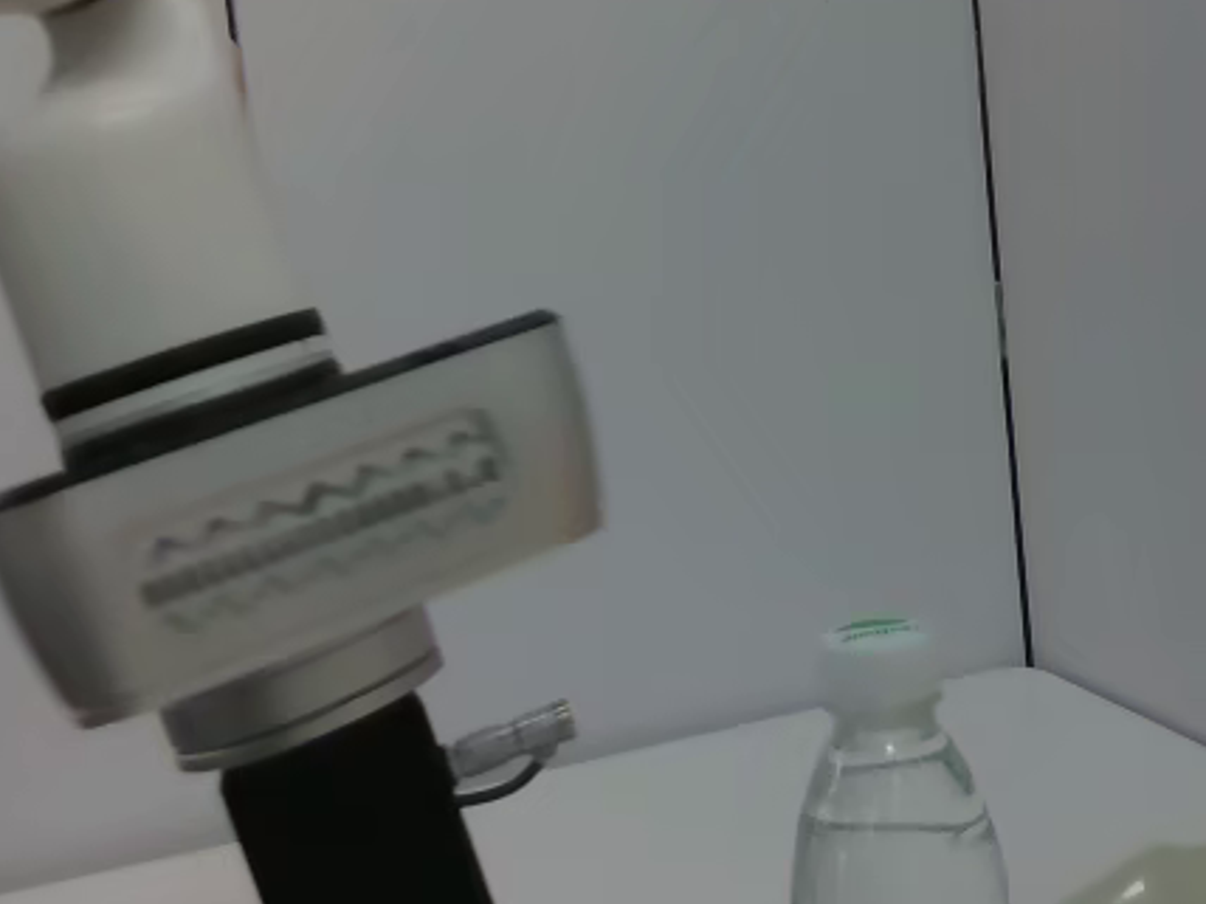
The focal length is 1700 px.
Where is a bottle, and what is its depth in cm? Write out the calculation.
Position in the image: (900, 896)
Opposite edges: (804, 806), (984, 806)
Apparent size = 984 − 804 = 180 px
Real size ≈ 4.9 cm
Depth = focal length × real size ÷ apparent size = 1700 × 4.9 ÷ 180 = 46.3 cm
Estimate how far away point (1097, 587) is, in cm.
94.0
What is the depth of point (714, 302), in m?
0.937
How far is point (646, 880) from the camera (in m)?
0.755
